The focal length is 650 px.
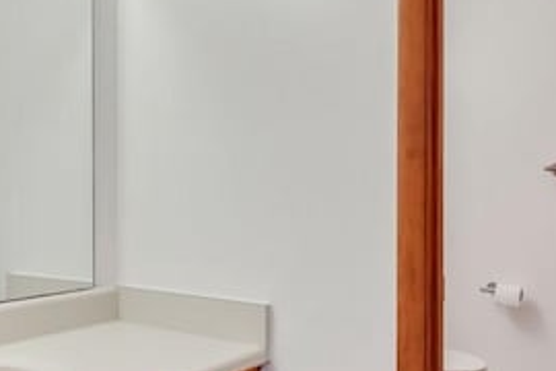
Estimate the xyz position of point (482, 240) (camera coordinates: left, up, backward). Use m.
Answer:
(-0.90, -0.25, -2.93)

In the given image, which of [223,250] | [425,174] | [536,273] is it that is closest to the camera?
[425,174]

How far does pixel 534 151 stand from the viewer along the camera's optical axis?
2820 millimetres

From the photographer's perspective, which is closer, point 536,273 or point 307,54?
point 307,54

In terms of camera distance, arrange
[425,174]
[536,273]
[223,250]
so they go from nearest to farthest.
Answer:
[425,174], [223,250], [536,273]

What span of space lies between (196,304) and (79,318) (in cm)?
34

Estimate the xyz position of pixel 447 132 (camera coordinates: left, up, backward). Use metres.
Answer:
(-0.77, 0.23, -3.02)

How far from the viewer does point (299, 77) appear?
155 cm

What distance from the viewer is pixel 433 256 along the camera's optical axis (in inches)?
55.1

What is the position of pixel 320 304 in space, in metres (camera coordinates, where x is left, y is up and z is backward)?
(-0.10, -0.28, -1.52)

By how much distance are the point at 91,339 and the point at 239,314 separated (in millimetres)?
385

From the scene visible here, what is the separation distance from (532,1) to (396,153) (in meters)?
1.77

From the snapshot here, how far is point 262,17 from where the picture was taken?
1614 millimetres

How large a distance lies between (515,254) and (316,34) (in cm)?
173

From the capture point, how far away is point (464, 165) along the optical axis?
9.81 feet

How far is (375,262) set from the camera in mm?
1446

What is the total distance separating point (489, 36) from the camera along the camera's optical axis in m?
2.93

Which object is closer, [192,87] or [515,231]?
[192,87]

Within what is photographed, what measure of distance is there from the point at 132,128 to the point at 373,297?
0.86 m

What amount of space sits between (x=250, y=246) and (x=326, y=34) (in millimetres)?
540

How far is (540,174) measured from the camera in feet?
9.20

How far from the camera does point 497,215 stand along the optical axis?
9.51ft

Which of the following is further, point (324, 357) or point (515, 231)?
point (515, 231)
